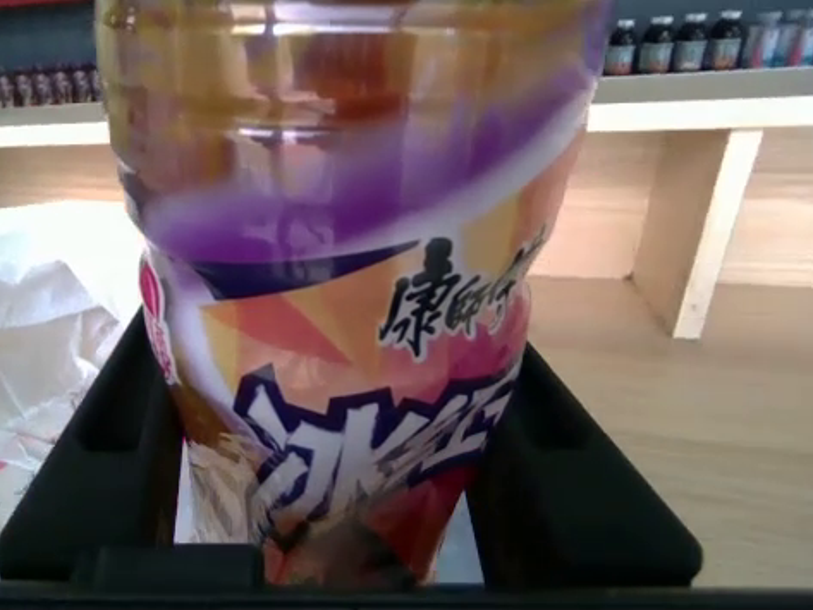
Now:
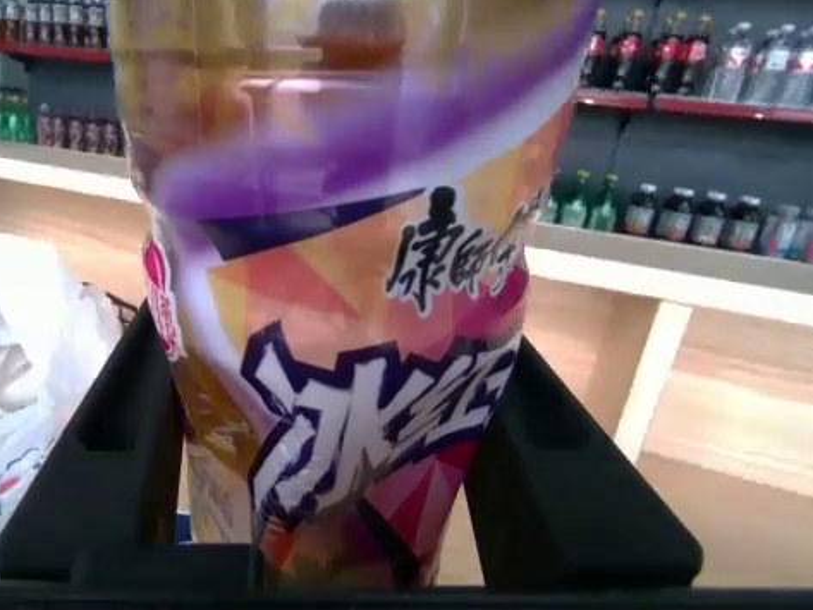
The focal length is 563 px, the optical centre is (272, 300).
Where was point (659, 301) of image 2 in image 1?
[727, 131]
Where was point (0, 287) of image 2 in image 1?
[70, 254]
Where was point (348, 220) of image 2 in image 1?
moved
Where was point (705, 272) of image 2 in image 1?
[769, 93]
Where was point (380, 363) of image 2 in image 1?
moved
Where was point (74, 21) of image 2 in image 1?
out of view
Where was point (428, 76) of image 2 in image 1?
moved
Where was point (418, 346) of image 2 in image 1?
moved
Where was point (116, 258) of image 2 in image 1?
hidden
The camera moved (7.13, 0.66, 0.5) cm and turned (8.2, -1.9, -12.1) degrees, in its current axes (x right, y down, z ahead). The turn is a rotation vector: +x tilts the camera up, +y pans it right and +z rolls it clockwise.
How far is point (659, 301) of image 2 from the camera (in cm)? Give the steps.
Match in image 1: (727, 131)
Lens distortion: small
Without the rotation = (727, 131) rotated by (-8.2, 1.9, 12.1) degrees = (766, 312)
Shift in x = 766 - 659 = 107 px
Pixels from centre = 766 - 272 = 494 px
Depth = (focal length * move right - pixels from centre * move ahead) / shift = (563 * 7.13 - 494 * 0.5) / 107 = (4014.19 - 247) / 107 = 3767.19 / 107 = 35.2 cm
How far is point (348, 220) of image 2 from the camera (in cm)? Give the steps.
Match in image 1: it moved, so can't triangulate
Estimated depth: about 6.0 cm
